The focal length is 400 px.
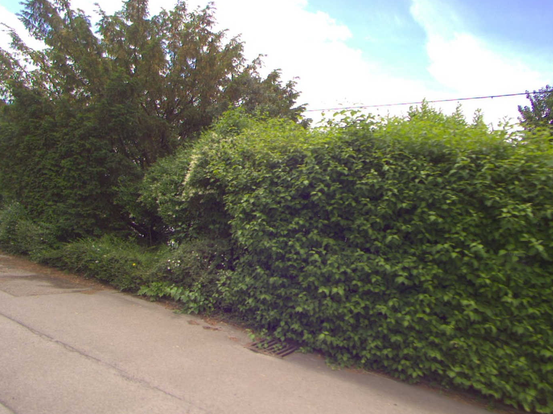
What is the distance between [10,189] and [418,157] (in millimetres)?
8627

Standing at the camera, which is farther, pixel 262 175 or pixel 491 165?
pixel 262 175

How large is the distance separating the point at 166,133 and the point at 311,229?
189 inches

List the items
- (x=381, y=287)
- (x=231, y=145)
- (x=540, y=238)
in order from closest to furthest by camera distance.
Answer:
(x=540, y=238) → (x=381, y=287) → (x=231, y=145)

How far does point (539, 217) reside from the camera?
3.29 meters

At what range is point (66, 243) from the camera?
782 cm

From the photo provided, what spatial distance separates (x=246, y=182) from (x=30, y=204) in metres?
5.57

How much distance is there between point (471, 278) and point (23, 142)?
8654mm

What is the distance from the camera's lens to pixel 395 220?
401 cm

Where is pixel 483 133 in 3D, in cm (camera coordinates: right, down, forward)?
(202, -69, 383)

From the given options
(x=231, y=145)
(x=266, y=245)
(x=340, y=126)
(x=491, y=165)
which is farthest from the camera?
(x=231, y=145)

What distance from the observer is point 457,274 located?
3.72m

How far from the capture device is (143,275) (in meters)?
6.35

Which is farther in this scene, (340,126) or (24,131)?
(24,131)

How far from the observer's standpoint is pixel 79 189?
7656 mm

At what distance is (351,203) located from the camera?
4134 mm

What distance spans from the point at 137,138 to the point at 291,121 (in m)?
3.71

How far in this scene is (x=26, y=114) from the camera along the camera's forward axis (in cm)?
815

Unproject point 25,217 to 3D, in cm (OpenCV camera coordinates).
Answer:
(-506, 20, 820)

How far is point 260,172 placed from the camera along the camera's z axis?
203 inches

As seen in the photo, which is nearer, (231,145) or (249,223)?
(249,223)

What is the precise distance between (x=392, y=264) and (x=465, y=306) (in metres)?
0.76

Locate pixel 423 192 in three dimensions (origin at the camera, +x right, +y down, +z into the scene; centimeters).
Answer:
(142, -14, 380)
